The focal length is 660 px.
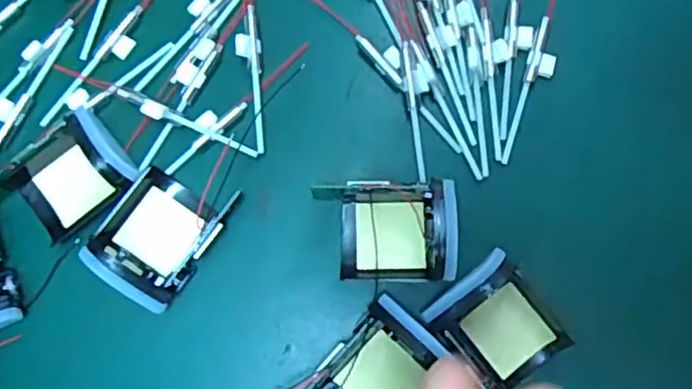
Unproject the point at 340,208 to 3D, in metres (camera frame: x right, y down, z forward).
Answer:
(-0.002, 0.005, 0.248)

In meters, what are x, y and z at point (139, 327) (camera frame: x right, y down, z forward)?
(-0.077, 0.050, 0.248)

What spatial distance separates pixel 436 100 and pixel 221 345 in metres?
0.123

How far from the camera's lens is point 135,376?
0.245 metres

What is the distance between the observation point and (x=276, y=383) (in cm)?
23.9

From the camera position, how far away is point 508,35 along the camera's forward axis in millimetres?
253

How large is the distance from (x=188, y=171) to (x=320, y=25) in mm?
77

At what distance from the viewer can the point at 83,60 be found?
0.848 ft

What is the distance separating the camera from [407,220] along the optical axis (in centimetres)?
24.5

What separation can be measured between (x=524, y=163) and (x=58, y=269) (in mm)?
182

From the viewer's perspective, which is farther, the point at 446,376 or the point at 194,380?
the point at 194,380

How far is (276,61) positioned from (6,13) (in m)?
0.110

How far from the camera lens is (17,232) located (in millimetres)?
254

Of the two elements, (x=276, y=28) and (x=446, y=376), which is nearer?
(x=446, y=376)

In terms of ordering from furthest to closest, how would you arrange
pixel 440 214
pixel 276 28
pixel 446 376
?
pixel 276 28
pixel 440 214
pixel 446 376

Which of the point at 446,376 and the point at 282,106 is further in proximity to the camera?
the point at 282,106

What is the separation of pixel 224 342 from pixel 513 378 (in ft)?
0.347

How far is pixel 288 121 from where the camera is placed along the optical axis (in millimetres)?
254

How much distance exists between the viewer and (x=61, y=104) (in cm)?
25.6

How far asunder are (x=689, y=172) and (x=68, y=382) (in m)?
0.244

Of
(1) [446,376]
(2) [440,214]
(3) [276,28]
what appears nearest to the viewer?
(1) [446,376]

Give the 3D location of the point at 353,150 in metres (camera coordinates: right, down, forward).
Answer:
(0.003, -0.017, 0.250)

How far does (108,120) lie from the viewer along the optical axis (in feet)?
0.852
